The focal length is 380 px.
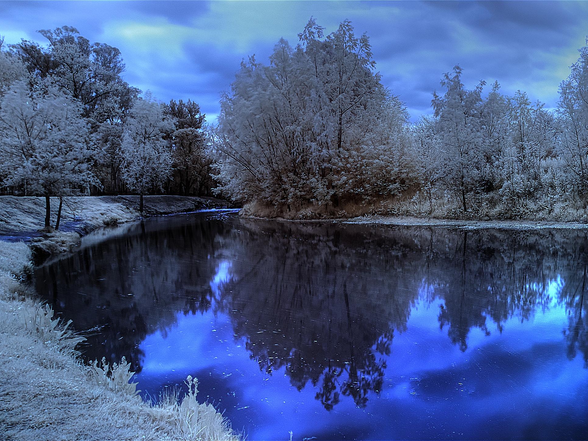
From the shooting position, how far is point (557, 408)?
3808mm

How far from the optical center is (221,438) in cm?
324

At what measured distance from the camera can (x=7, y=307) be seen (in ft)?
21.4

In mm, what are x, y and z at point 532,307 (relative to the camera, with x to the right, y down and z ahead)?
(4254, 1558, 6744)

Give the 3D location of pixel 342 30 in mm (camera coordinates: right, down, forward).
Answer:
(3020, -11786, 23595)

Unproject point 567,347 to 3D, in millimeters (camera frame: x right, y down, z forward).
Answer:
(3687, 1714, 5089)

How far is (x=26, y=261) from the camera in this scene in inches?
444

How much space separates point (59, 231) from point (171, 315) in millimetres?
13609

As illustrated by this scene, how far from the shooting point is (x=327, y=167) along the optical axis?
2414 centimetres

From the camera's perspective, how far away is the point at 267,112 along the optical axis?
24.4 m

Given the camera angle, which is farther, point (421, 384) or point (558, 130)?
point (558, 130)

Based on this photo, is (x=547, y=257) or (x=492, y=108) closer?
(x=547, y=257)

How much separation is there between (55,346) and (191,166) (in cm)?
4063

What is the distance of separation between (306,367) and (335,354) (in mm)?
518

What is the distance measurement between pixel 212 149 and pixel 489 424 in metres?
26.1

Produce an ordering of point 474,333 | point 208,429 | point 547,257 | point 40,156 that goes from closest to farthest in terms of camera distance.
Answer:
point 208,429, point 474,333, point 547,257, point 40,156

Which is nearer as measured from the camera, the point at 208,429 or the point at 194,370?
the point at 208,429

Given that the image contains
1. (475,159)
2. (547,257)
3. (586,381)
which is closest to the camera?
(586,381)

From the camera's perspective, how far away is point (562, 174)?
18108 millimetres

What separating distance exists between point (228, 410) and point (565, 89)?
2147cm

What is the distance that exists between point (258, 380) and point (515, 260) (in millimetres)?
8712

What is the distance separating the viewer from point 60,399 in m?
3.57

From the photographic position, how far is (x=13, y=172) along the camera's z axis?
1544 centimetres
